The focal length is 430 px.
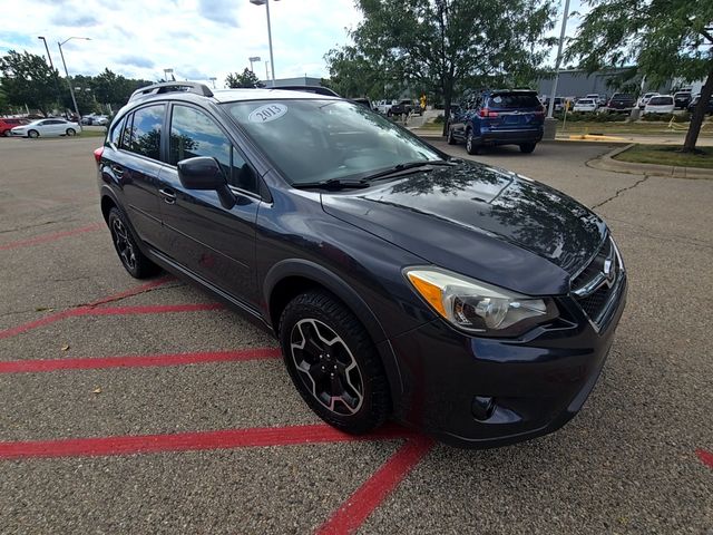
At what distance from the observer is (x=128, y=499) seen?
191 cm

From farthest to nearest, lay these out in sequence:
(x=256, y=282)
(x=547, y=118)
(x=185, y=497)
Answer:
(x=547, y=118) > (x=256, y=282) > (x=185, y=497)

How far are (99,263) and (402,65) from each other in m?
15.7

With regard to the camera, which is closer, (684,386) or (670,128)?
(684,386)

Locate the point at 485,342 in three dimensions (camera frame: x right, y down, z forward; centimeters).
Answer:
(48, 28, 160)

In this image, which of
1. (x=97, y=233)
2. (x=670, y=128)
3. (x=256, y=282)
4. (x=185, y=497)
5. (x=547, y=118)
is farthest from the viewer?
(x=670, y=128)

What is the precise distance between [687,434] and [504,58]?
17.2 metres

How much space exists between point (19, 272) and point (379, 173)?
169 inches

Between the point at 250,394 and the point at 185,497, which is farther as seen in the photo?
the point at 250,394

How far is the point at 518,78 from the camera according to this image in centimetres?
1698

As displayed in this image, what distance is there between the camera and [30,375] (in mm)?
2826

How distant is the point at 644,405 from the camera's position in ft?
7.75

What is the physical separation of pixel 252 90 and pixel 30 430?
8.52ft

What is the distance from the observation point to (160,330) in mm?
3324

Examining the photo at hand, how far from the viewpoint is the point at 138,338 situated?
3.22m

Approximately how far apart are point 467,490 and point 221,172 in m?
2.00

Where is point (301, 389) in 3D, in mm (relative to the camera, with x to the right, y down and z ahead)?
(-306, 676, 2391)

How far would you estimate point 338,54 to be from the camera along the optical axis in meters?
18.7

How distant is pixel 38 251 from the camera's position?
17.3ft

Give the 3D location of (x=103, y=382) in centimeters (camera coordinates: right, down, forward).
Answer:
(-160, 73, 272)

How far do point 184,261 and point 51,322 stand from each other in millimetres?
1349

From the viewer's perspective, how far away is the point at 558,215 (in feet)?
7.43

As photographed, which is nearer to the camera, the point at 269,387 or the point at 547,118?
the point at 269,387
